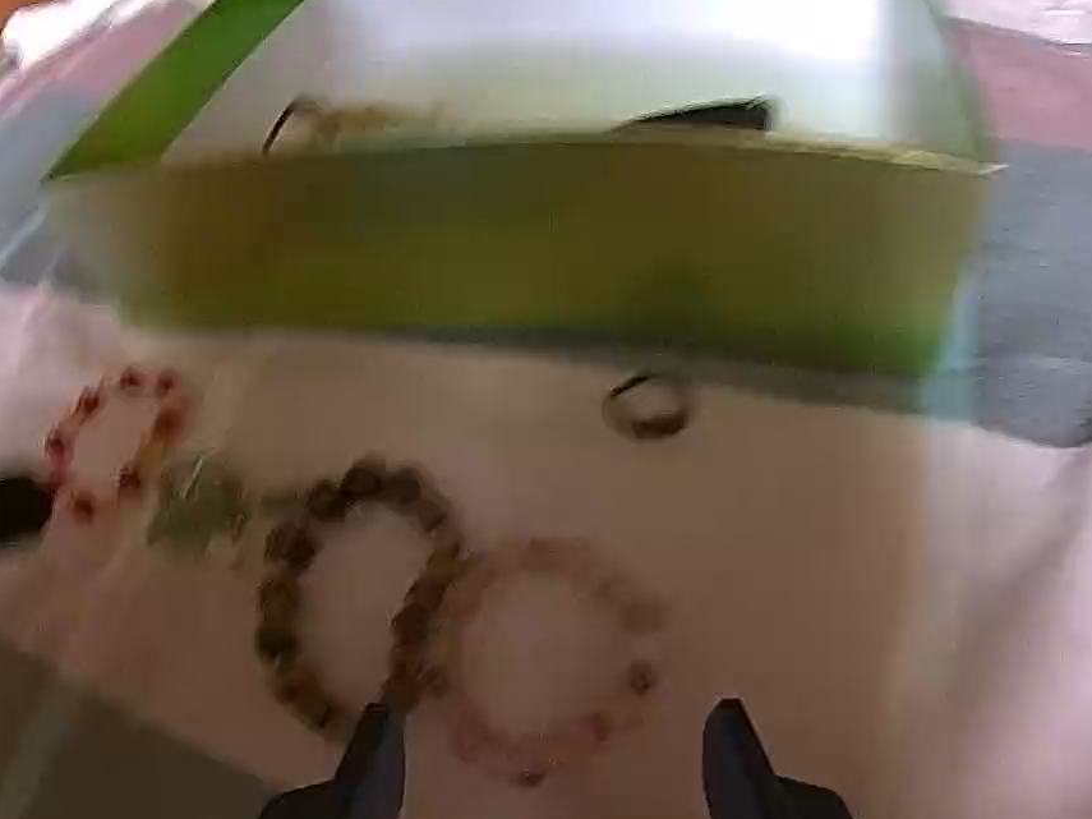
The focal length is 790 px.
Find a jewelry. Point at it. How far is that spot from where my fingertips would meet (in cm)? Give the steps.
Where the fingertips would meet: pixel (563, 739), depth ≈ 12.9 cm
Jewelry: pixel (523, 760), depth ≈ 16.5 cm
Ahead = object depth - fingertip depth = 16.5 - 12.9 = 3.6 cm
Right of the fingertips ≈ -0.9 cm
Down from the fingertips ≈ 1.5 cm
Total distance = √(ahead² + right² + down²) = √(3.6² + (-0.9)² + 1.5²) = 4.0 cm
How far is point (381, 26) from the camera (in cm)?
32.6
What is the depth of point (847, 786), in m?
0.151
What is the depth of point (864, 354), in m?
0.197
